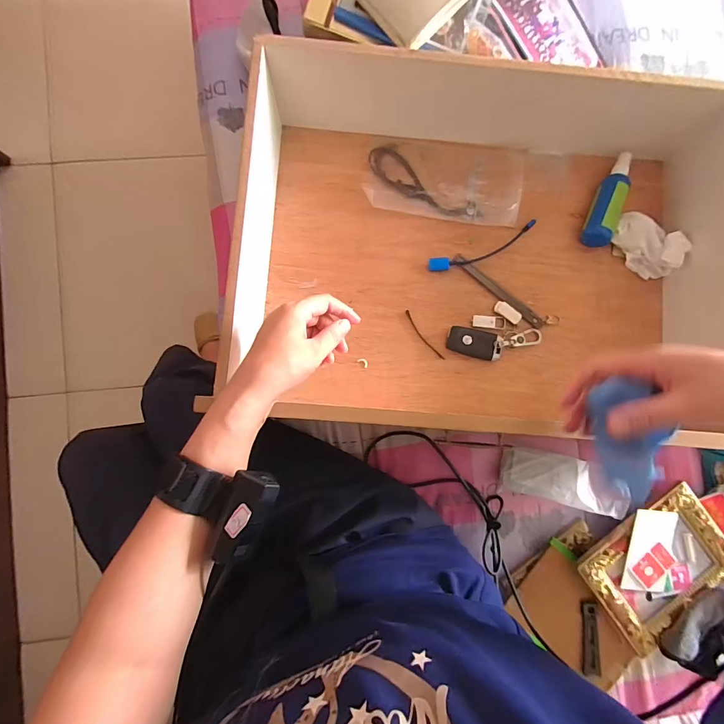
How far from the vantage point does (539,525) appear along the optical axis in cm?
52.0

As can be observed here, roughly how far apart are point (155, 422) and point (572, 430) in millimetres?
489

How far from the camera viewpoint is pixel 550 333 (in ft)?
1.682

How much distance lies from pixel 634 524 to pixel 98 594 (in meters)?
0.574

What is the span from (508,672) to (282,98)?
0.643 m

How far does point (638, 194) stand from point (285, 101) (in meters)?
0.521

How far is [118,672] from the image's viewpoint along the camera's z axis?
0.799 ft

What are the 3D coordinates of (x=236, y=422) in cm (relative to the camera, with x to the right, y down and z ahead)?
(-10.1, 5.0, 30.5)

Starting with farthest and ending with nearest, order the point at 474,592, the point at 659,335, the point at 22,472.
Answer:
the point at 22,472 > the point at 659,335 > the point at 474,592

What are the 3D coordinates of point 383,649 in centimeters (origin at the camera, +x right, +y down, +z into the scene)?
(1.4, 18.1, 23.2)

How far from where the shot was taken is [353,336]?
51.8 cm

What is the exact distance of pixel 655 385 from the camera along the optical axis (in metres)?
0.288

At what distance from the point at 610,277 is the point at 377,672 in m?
0.541

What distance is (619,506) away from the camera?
0.485 metres

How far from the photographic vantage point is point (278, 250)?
20.52 inches

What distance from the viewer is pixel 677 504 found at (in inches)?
19.07

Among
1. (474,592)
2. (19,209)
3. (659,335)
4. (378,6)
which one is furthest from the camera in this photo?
(19,209)

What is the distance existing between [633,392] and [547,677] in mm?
208

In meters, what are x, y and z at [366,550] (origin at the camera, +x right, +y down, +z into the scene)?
(0.005, 0.197, 0.388)

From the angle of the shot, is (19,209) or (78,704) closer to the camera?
(78,704)

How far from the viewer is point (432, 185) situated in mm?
538

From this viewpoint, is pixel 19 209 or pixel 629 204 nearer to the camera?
pixel 629 204

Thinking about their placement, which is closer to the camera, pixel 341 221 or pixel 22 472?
pixel 341 221
